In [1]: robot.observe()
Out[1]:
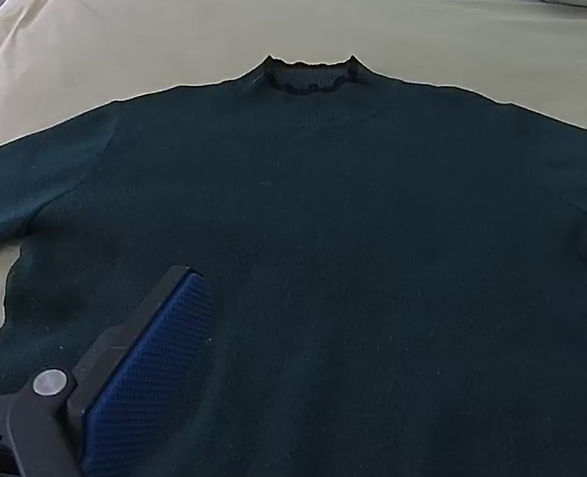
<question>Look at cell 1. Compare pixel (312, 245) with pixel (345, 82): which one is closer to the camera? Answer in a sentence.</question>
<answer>Checking pixel (312, 245) against pixel (345, 82), the one with less depth is pixel (312, 245).</answer>
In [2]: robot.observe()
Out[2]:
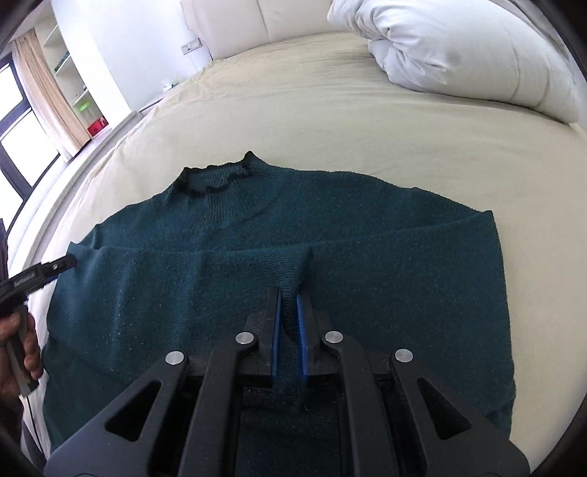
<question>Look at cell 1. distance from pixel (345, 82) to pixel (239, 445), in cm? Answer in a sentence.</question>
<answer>The direct distance between pixel (345, 82) and pixel (239, 445) works out to 35.9cm.</answer>
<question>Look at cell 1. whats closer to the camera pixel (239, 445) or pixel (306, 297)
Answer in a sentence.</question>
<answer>Of the two, pixel (239, 445) and pixel (306, 297), the one nearest the camera is pixel (239, 445).</answer>
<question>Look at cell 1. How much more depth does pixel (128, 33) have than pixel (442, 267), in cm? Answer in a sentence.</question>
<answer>Subtracting the depth of pixel (442, 267) from that of pixel (128, 33) gives 25.1cm.</answer>
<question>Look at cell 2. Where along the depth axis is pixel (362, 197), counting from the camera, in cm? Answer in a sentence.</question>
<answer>The distance from the camera to pixel (362, 197) comes out to 18.5cm.</answer>
